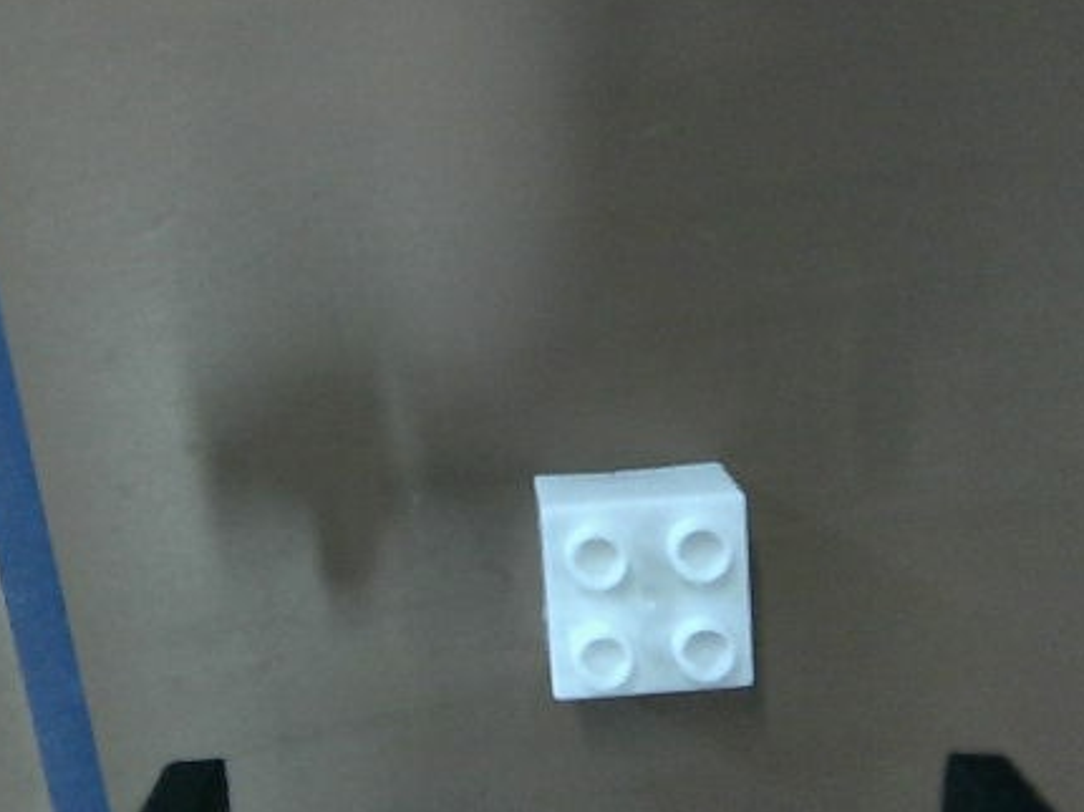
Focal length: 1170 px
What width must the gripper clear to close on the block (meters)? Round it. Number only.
0.03
